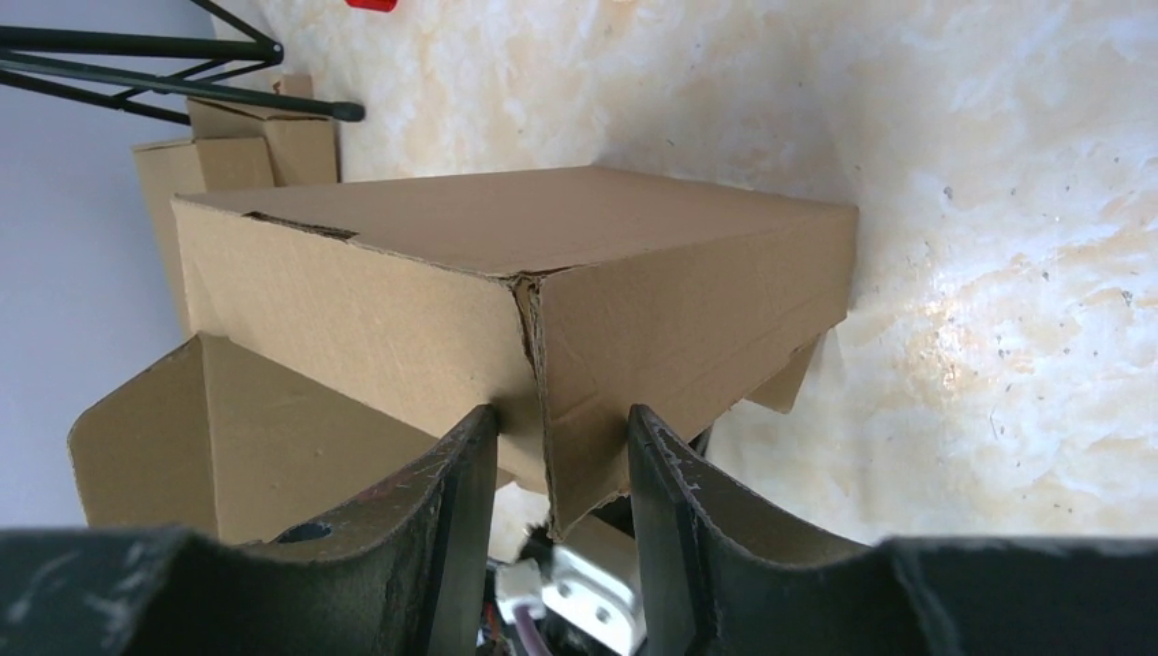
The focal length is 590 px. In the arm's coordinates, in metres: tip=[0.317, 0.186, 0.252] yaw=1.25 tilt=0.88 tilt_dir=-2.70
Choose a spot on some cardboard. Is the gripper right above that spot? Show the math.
Cardboard: at (564, 294)
Spot straight below the gripper: (563, 413)
Offset right in the image ≈ 0.009 m
Offset up in the image ≈ 0.034 m
Image right, in the arm's axes = (cos(yaw), sin(yaw)) = (cos(1.25), sin(1.25)) = (0.315, 0.949)
Image up, in the arm's axes = (-sin(yaw), cos(yaw)) = (-0.949, 0.315)
Move = offset right × image right + offset up × image up = 0.009 × (0.315, 0.949) + 0.034 × (-0.949, 0.315) = (-0.029, 0.019) m
Target = tip + move = (0.317, 0.186) + (-0.029, 0.019) = (0.288, 0.205) m
Distance to move = √((-0.029)² + 0.019²) = 0.035 m
Lined up (within 0.02 m)? 0.035 ≥ 0.02, so no
